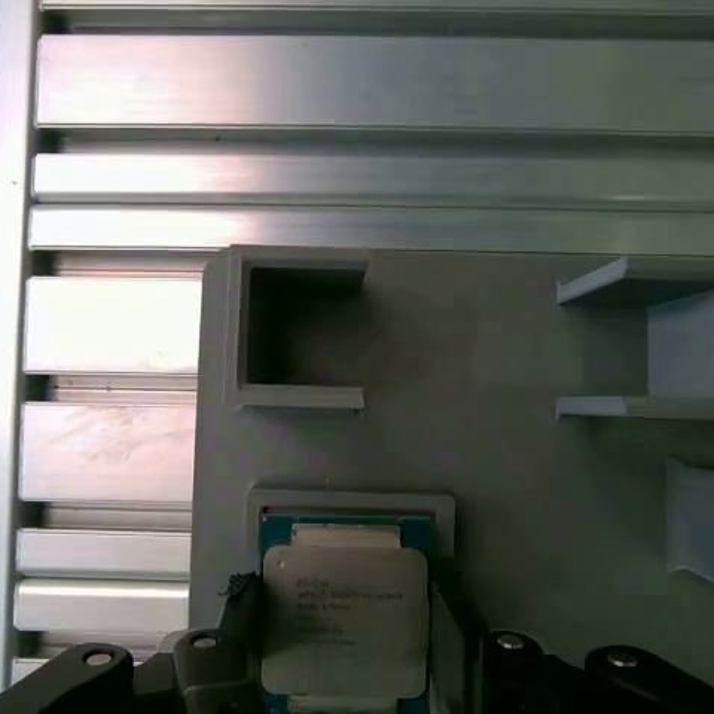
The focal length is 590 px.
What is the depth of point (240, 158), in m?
0.189
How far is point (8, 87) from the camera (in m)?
0.191
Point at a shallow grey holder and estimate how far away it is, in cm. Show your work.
Location: (702, 305)
Edge pixels: (660, 259), (660, 417)
Apparent size = 417 - 259 = 158 px
Real size ~ 3.8 cm
Distance from the camera = focal length * real size / apparent size = 590 * 3.8 / 158 = 14.2 cm
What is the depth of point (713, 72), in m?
0.187
